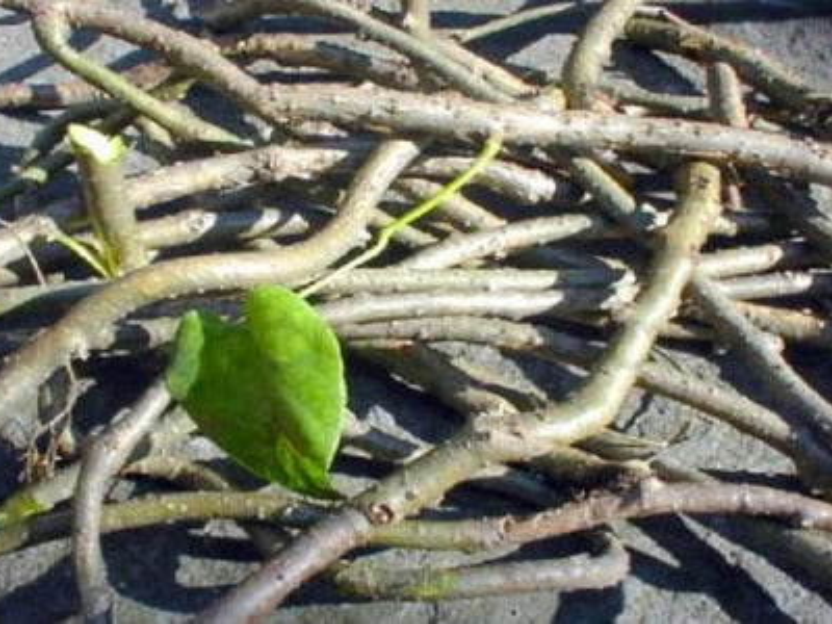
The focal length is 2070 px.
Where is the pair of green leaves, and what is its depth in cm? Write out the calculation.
Position in the image: (265, 387)
Edge pixels: (213, 315), (333, 496)
Apparent size = √((333 - 213)² + (496 - 315)²) = 217 px
Real size ≈ 7.5 cm
Distance = focal length × real size / apparent size = 2070 × 7.5 / 217 = 71.5 cm
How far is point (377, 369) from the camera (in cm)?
84.2
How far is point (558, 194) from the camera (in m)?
0.889
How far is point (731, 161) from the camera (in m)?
0.875
